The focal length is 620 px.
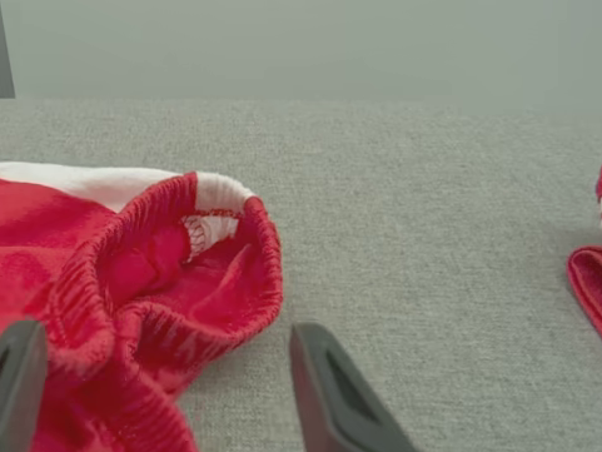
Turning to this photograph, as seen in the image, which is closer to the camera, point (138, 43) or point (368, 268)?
point (368, 268)

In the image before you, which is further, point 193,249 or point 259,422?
point 193,249

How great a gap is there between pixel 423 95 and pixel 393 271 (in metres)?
0.500

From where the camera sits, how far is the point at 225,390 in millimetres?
179

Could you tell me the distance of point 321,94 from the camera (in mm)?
689

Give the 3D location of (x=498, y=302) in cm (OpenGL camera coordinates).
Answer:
(6.7, -2.7, -23.5)

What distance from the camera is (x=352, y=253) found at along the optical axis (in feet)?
0.801

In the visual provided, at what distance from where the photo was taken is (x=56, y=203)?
21.0 cm

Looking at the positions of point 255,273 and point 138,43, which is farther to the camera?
point 138,43

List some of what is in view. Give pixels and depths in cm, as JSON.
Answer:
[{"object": "waistband", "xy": [158, 441], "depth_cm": 14.3}]

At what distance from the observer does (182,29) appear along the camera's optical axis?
0.624 m

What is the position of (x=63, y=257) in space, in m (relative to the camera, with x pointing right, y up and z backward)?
(-0.077, -0.010, -0.193)

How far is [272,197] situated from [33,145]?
0.398 ft

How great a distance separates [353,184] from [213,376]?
132 millimetres

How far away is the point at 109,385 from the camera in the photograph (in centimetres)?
14.2

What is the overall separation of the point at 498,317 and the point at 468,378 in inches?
1.32

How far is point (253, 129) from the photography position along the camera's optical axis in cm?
33.4

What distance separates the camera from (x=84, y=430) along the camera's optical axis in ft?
0.459
